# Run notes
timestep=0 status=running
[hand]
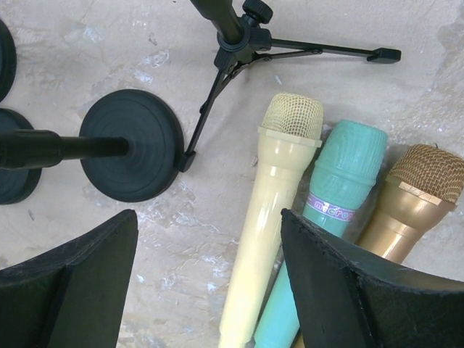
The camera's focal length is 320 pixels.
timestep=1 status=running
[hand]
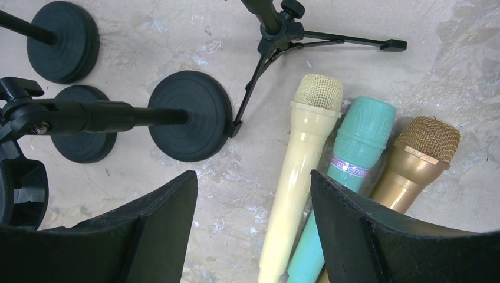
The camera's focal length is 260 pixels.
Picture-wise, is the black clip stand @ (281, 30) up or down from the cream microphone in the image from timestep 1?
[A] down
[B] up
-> [B] up
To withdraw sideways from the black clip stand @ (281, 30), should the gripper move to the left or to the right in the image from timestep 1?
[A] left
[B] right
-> [A] left
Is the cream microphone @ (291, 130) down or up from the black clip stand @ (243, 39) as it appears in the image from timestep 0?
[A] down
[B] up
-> [A] down
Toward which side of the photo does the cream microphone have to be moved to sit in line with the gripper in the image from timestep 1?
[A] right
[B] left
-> [B] left
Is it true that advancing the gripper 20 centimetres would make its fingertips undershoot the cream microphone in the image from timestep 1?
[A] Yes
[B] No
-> [B] No
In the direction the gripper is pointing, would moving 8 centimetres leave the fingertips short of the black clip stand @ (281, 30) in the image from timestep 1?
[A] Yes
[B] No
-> [A] Yes
